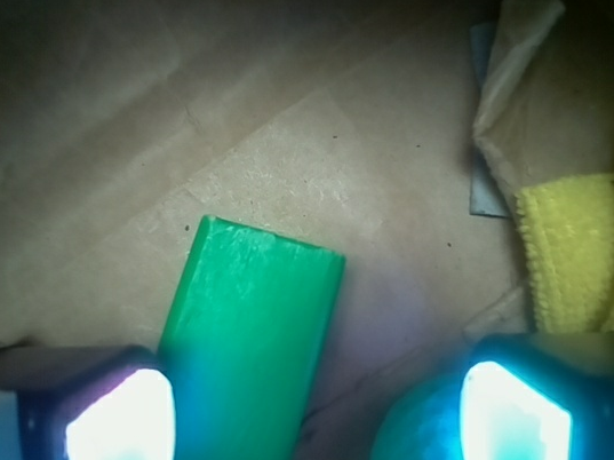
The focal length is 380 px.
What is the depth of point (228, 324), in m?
0.07
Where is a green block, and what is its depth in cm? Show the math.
Location: (249, 349)
Endpoints: (159, 353), (307, 395)
Span in pixels = sqrt((307 - 159)**2 + (395 - 353)**2) = 154 px
Real span ~ 3.0 cm
Depth = focal length * real span / span in pixels = 380 * 3.0 / 154 = 7.4 cm
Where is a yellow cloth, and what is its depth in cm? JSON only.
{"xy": [608, 245], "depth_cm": 7.5}
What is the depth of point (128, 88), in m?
0.08
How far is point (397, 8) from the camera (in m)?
0.09
